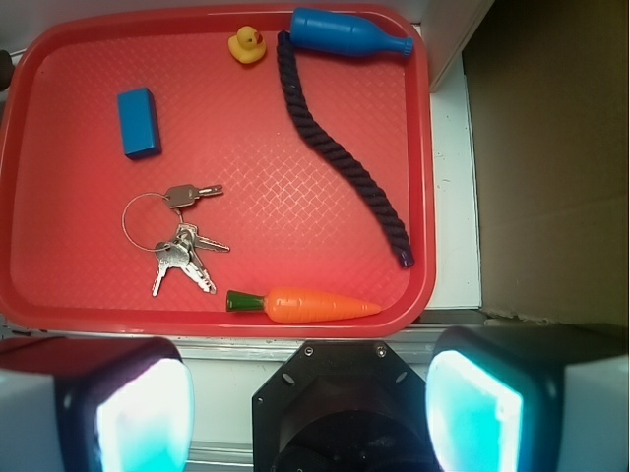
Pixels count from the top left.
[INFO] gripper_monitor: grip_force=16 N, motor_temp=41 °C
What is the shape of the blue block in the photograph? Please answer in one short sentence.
The blue block is a rectangular prism.
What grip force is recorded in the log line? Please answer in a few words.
16 N
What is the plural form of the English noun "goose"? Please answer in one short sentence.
The plural form of "goose" is "geese".
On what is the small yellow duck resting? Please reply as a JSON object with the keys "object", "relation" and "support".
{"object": "yellow duck", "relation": "on", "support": "red tray"}
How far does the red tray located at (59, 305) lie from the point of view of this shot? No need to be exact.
0.27 meters
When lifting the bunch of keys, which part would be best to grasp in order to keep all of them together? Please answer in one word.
Ring
